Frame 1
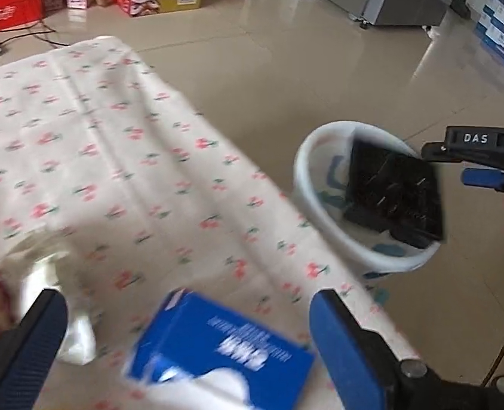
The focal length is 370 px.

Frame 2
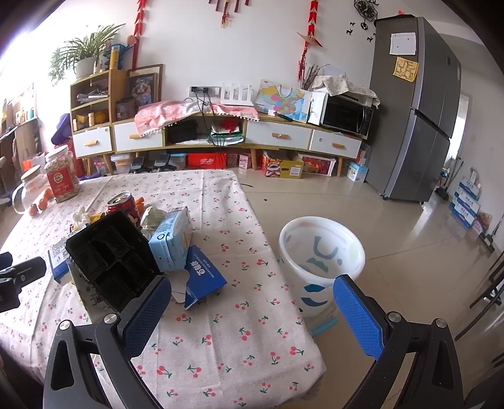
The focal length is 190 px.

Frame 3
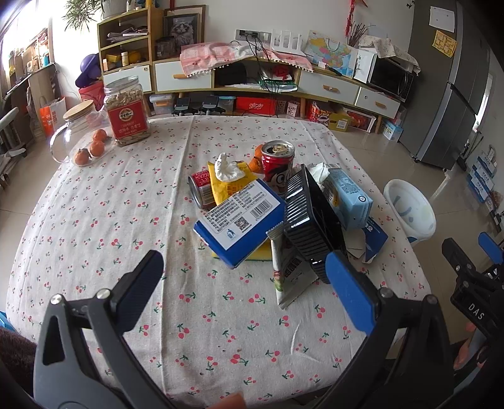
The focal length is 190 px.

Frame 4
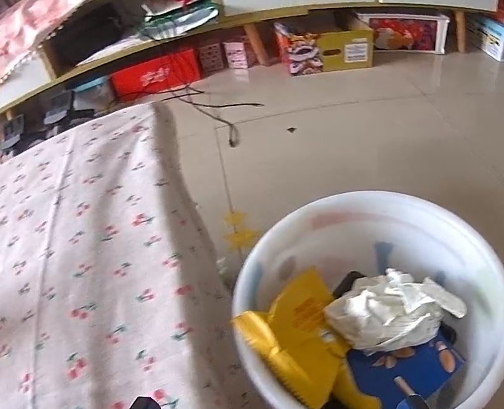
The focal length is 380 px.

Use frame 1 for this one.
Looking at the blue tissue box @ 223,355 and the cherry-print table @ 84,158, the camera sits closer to the blue tissue box.
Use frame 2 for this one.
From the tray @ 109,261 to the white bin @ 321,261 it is 47.6 centimeters.
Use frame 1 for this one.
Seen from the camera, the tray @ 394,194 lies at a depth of 34.0 centimeters.
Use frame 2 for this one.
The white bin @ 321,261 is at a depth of 49.5 centimeters.
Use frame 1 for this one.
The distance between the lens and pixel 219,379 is 19.2 centimeters.
